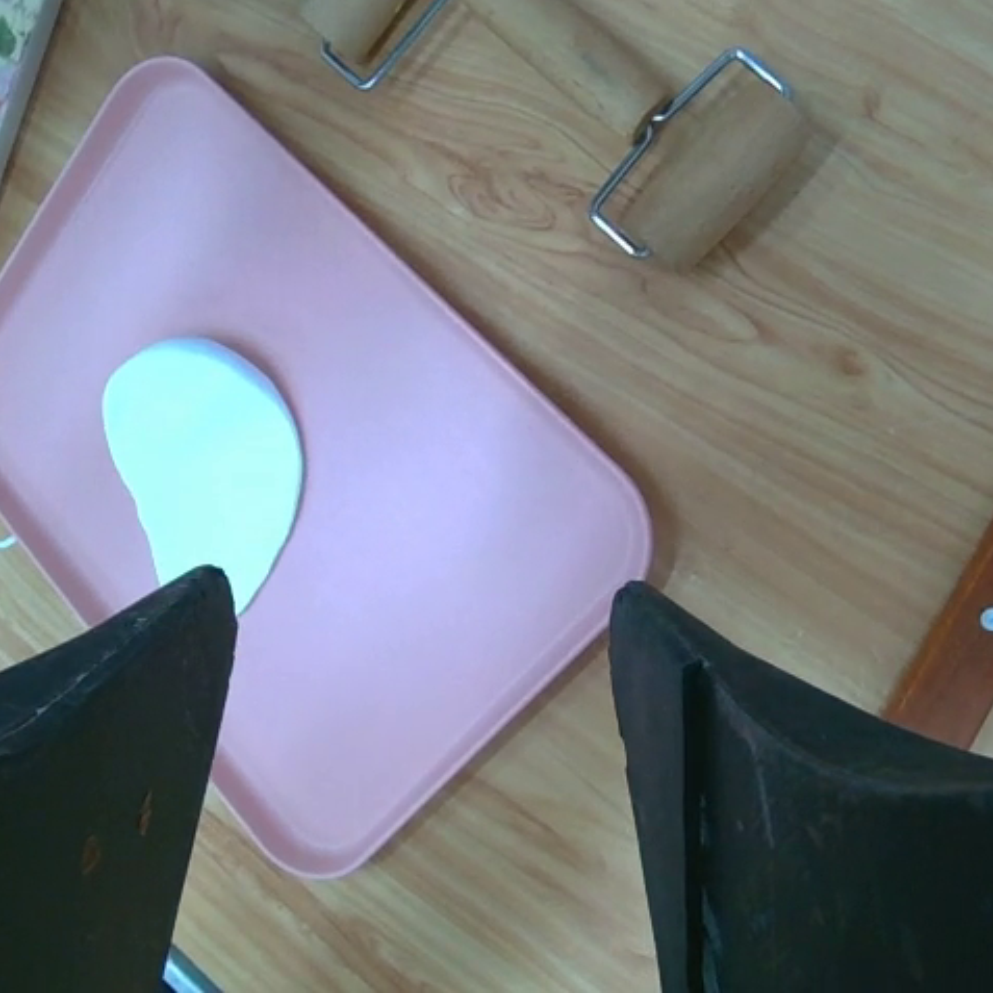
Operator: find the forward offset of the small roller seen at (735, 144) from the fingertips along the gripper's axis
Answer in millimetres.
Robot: 180
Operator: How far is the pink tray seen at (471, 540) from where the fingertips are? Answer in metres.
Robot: 0.196
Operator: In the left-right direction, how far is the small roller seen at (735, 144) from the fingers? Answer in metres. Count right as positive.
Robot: +0.094
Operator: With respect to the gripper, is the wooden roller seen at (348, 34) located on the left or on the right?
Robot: left
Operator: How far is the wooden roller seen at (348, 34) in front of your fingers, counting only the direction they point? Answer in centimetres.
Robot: 25.9
